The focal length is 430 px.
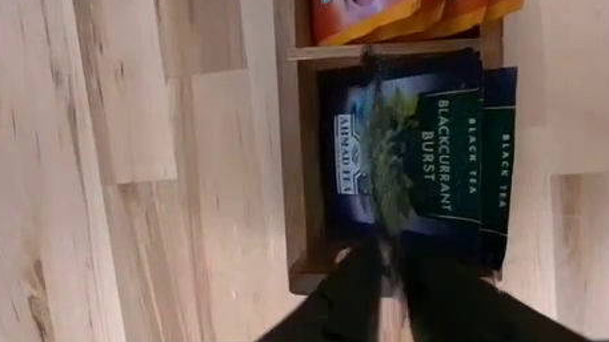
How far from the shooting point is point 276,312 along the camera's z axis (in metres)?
0.22

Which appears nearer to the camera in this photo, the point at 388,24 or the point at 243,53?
the point at 388,24

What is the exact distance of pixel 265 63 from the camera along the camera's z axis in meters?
0.21

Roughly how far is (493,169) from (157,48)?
0.17 metres

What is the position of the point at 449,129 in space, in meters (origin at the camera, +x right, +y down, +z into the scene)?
(0.046, -0.013, 0.133)

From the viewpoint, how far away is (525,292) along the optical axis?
188mm

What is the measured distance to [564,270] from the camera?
18.3cm

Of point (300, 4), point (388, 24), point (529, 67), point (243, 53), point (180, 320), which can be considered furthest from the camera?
point (180, 320)

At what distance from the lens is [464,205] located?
132 mm

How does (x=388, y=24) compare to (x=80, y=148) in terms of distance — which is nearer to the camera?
(x=388, y=24)

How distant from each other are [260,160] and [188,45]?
2.58 inches

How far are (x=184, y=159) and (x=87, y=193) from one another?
0.06m

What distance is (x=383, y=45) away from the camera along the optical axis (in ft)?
0.47

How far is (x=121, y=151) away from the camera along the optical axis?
9.19 inches

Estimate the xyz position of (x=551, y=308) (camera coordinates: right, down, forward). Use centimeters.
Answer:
(11.3, 6.3, 18.6)

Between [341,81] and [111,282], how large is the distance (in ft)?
0.56

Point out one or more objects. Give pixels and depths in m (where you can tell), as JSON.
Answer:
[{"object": "blackcurrant packets", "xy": [436, 151], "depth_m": 0.136}, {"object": "green packet", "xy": [388, 167]}]

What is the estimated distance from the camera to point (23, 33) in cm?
24.1
